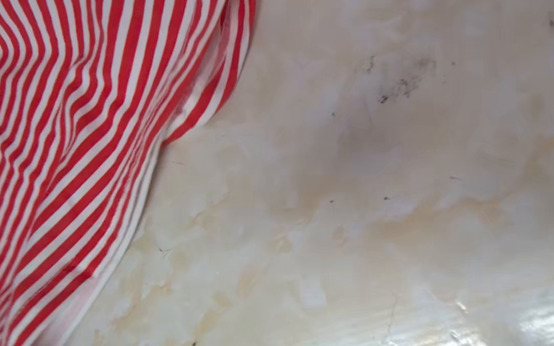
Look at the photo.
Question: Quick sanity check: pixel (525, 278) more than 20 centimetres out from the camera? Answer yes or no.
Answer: no

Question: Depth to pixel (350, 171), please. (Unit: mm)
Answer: 154 millimetres

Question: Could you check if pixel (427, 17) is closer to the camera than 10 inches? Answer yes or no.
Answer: yes

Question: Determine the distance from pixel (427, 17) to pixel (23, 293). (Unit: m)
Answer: 0.26 metres

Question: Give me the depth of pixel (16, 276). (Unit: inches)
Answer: 9 inches

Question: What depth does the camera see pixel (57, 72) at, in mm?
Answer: 213 millimetres

